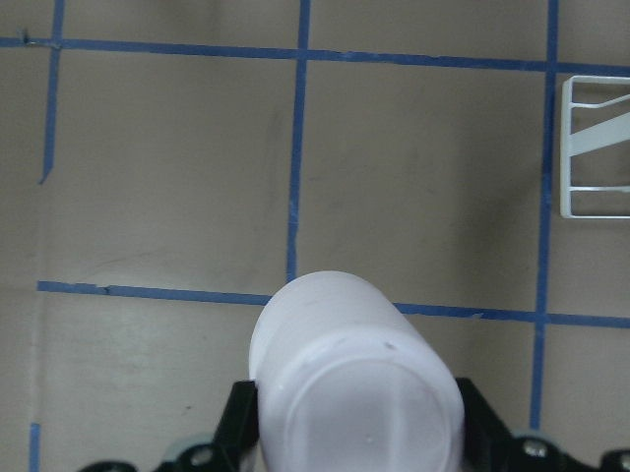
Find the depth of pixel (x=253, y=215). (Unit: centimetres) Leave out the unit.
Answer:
44
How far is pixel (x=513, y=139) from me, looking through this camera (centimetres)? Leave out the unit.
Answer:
43
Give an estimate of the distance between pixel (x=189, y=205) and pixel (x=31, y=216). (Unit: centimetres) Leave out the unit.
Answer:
16
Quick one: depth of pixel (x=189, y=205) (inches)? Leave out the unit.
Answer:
17
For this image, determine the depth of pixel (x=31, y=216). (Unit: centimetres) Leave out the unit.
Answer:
45
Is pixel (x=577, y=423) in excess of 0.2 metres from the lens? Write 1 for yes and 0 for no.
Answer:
1
